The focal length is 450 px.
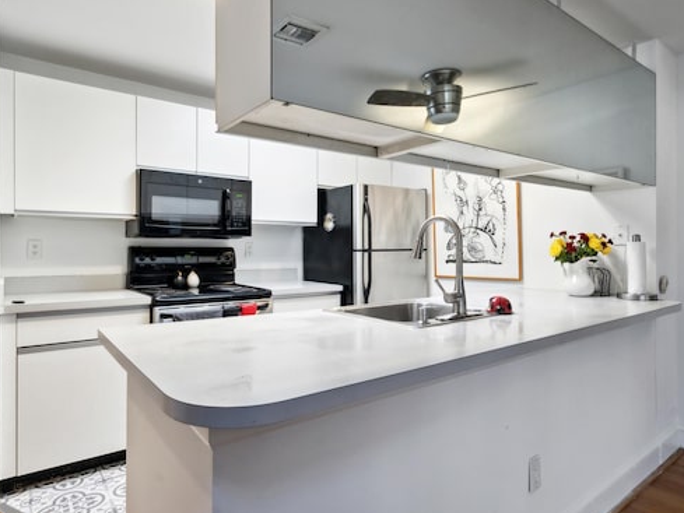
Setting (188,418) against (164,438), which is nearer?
(188,418)

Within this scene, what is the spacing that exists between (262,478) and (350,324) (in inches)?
26.0

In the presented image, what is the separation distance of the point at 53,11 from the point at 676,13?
3.10 m

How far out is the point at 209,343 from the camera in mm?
1244

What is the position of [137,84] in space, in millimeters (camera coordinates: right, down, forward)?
(-1439, -1210, 3043)

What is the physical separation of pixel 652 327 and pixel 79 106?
345 centimetres

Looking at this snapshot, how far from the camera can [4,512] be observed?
1.99m

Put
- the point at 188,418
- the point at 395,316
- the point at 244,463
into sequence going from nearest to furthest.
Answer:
the point at 188,418 < the point at 244,463 < the point at 395,316

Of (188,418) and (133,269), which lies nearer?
(188,418)

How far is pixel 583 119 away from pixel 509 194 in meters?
1.09

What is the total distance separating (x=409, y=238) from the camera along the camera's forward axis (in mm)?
3655

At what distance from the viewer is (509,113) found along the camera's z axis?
1661 mm

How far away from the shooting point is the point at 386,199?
11.5ft

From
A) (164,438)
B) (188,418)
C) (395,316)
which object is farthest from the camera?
(395,316)

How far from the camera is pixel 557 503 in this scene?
1.83 meters

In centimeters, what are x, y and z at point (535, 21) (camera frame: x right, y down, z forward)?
(72, -88, 168)

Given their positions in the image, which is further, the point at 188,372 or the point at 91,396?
the point at 91,396

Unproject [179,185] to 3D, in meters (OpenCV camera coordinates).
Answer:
(-1.04, -0.46, 2.79)

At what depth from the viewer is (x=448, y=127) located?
144 centimetres

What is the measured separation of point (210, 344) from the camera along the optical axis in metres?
1.23

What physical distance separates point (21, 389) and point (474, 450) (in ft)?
6.94

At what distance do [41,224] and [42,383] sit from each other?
102 cm

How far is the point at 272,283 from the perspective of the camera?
3.64m
